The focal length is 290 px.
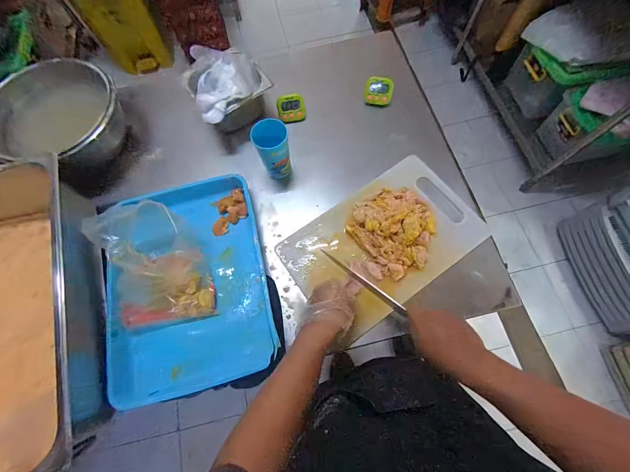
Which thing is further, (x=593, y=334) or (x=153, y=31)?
(x=153, y=31)

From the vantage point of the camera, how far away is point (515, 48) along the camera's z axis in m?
1.371

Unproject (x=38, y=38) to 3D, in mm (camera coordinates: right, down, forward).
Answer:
(-1380, -986, 1444)

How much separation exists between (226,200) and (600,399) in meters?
1.685

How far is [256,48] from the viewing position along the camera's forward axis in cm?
202.9

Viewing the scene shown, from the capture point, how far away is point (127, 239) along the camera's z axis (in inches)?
21.18

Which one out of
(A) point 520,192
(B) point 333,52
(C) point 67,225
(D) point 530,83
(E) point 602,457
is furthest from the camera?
(A) point 520,192

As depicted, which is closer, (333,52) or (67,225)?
(67,225)

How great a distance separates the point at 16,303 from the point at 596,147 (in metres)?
1.900

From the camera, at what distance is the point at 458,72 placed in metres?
1.720

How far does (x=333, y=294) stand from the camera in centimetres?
50.6

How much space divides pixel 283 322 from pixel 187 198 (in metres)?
0.325

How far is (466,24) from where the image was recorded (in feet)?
5.172

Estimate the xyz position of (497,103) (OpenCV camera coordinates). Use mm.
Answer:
(971, -707, 1541)

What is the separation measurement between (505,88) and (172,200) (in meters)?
1.677

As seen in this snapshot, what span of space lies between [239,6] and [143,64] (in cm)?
71.7

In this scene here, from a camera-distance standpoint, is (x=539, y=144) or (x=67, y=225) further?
(x=539, y=144)

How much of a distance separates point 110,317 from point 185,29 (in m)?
1.767

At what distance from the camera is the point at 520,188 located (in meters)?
1.494

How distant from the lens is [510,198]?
1530 millimetres

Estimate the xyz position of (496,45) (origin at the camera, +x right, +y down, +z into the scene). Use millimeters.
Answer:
(912, -961, 1456)

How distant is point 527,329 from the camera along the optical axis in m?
1.262

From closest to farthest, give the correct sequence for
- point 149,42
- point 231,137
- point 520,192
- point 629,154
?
point 231,137
point 629,154
point 520,192
point 149,42
